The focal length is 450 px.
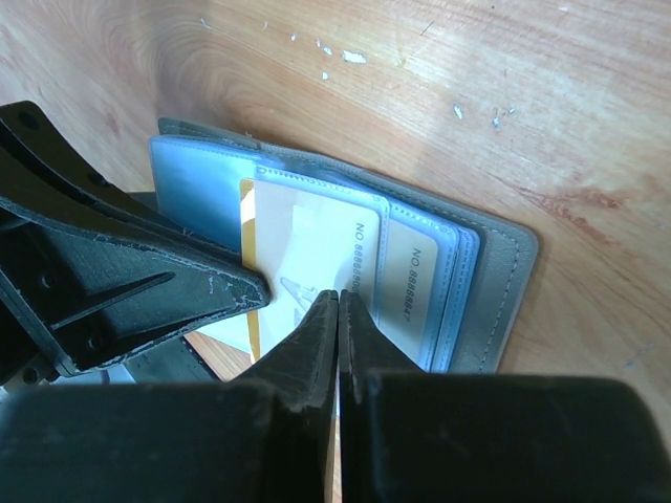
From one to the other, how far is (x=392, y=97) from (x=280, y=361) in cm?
8.1

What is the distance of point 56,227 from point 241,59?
8.9 cm

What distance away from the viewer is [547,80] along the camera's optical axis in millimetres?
98

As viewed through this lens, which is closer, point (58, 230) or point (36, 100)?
point (58, 230)

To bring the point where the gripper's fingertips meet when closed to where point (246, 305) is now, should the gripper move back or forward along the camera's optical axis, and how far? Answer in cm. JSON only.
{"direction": "forward", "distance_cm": 2.1}

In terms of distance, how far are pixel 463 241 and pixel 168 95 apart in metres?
0.166

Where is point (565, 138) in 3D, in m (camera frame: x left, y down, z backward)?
(-0.051, -0.025, -0.099)

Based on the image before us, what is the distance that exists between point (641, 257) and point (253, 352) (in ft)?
0.493

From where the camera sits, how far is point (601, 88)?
0.091 meters

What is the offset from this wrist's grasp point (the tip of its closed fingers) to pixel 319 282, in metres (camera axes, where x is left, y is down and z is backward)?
(0.001, -0.006, -0.008)

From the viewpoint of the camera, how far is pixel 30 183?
0.155 m

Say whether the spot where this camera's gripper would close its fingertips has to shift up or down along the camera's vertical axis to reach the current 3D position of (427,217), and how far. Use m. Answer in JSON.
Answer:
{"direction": "up", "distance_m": 0.026}

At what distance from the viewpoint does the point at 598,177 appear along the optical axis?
9.7cm

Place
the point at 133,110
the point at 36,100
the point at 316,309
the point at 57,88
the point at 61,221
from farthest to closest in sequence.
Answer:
the point at 36,100
the point at 57,88
the point at 133,110
the point at 61,221
the point at 316,309

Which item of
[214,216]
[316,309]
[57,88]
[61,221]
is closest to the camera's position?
[316,309]

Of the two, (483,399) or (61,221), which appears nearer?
(483,399)

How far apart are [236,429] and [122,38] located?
253 mm

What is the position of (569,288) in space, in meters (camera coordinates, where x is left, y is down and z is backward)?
(-0.058, 0.009, -0.109)

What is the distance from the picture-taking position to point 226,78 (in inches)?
7.01

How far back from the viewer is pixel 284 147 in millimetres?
162

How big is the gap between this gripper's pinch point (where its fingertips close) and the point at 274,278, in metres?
0.028

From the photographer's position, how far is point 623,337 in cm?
10.4

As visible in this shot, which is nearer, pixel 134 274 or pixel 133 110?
pixel 134 274

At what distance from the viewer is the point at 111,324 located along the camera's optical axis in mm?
180

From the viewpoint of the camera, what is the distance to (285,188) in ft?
0.492

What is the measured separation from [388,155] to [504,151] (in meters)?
0.036

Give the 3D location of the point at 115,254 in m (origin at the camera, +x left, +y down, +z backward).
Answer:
(0.080, 0.001, -0.164)
